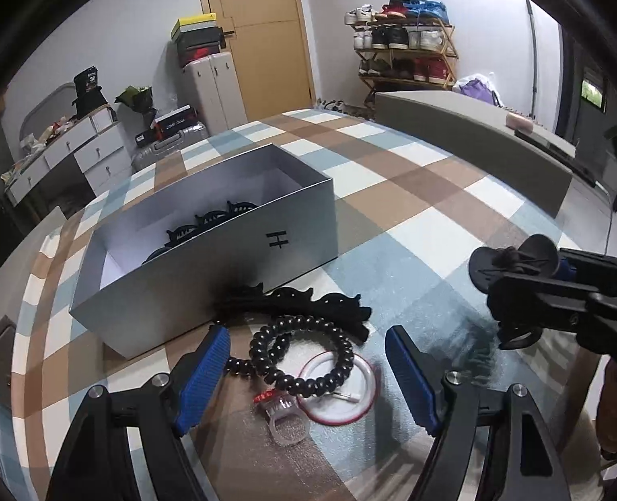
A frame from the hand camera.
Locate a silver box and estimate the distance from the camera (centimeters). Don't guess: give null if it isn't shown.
<210, 281>, 14 centimetres
